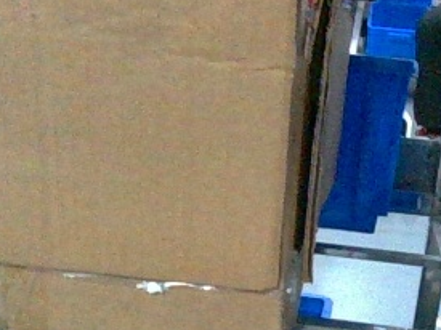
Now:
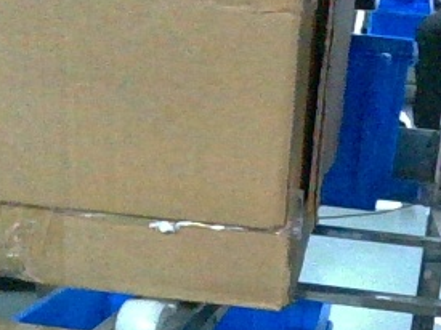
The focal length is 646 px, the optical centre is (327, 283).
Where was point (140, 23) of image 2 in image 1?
[123, 80]
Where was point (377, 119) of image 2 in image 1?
[376, 138]
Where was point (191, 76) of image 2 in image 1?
[178, 135]
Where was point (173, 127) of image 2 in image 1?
[160, 187]
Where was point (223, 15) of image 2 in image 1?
[212, 72]
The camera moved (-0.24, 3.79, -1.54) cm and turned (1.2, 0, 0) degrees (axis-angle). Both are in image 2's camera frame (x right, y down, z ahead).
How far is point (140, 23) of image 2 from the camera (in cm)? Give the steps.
Match in image 1: (123, 80)
Lens distortion: small
Corrected for the turn = (123, 80) rotated by (-1.2, 0, 0) degrees = (124, 95)
Shift in y = 95 − 23 = 72 px
Pixels from centre = 95 − 283 = -188 px
Depth = (focal length × move down − pixels from centre × move ahead) / shift = (646 × 3.79 − (-188) × (-1.54)) / 72 = (2448.34 − 289.52) / 72 = 2158.82 / 72 = 30.0 cm
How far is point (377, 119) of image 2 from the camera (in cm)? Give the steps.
Match in image 1: (376, 138)
Lens distortion: small
Corrected for the turn = (376, 138) rotated by (-1.2, 0, 0) degrees = (376, 152)
Shift in y = 152 − 119 = 33 px
Pixels from centre = 152 − 283 = -131 px
Depth = (focal length × move down − pixels from centre × move ahead) / shift = (646 × 3.79 − (-131) × (-1.54)) / 33 = (2448.34 − 201.74) / 33 = 2246.6 / 33 = 68.1 cm
